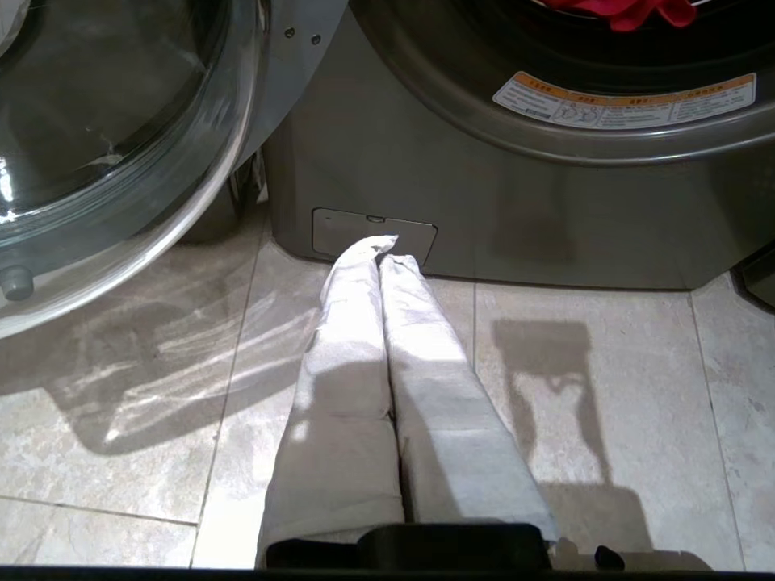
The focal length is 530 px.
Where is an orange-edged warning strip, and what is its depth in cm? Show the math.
Location: (622, 102)
Edge pixels: (493, 101), (753, 101)
Size in the image = 753 − 493 = 260 px
Real size ≈ 24.5 cm
Distance = focal length × real size / size in the image = 530 × 24.5 / 260 = 49.9 cm
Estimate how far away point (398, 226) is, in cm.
67.7
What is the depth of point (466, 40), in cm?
47.2
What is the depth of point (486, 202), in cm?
61.6
